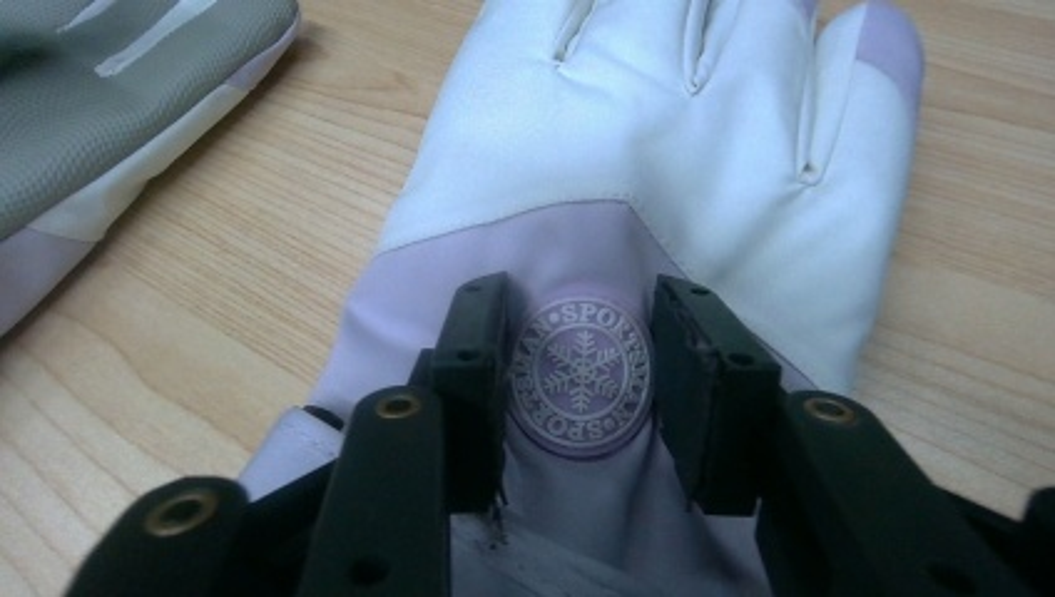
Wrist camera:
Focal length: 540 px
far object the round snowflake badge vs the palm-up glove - The palm-up glove.
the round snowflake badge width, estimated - 0.022 m.
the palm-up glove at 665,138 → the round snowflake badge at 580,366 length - 0.055 m.
